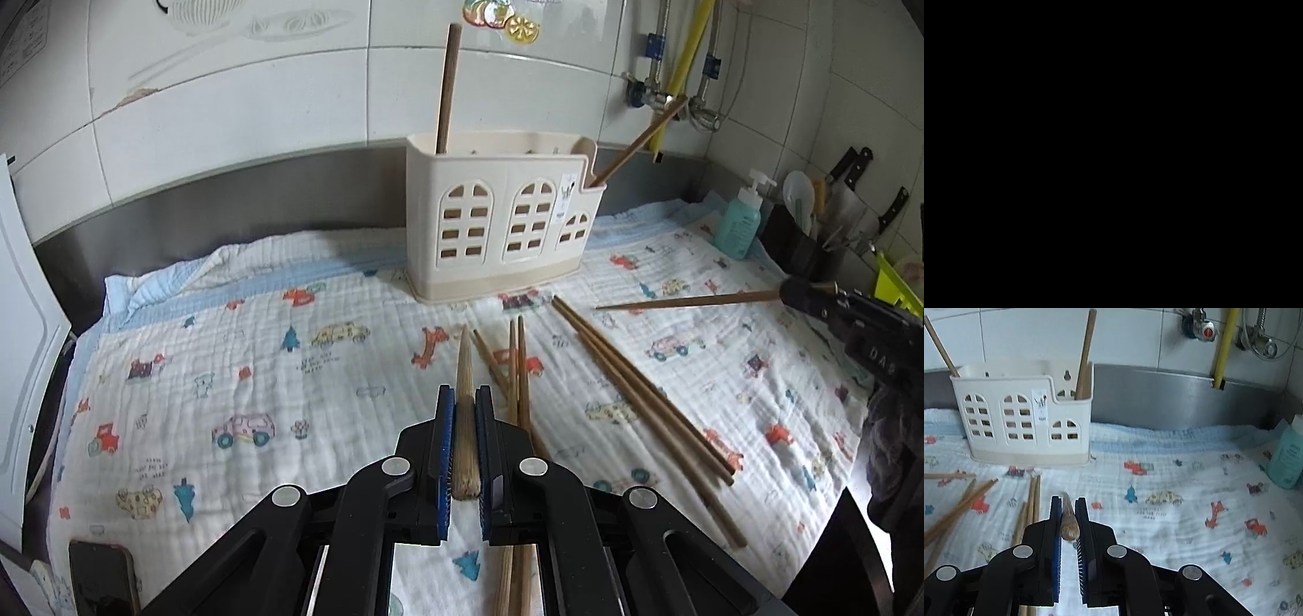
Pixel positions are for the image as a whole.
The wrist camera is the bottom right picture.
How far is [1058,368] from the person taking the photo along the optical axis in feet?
1.06

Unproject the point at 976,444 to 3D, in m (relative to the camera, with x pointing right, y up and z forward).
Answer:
(-0.206, 0.024, 0.330)

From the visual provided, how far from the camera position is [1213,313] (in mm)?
364

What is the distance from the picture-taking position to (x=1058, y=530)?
9.6 centimetres

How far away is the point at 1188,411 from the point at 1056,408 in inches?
10.63

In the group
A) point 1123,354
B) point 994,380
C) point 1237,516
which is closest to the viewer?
point 994,380

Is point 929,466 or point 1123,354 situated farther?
point 1123,354

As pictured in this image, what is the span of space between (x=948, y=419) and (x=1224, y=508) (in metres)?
0.51

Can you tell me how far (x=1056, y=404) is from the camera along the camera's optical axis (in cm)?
29.4

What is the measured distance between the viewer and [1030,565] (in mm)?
70

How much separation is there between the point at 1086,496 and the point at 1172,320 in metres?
0.33

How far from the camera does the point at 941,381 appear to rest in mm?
383

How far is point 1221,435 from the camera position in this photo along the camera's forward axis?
46.7cm

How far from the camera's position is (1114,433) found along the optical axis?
0.44m

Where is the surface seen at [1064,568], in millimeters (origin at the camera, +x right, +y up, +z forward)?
(-46, -110, 233)

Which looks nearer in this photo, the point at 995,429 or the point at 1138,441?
the point at 995,429

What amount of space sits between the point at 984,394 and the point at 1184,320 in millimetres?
350
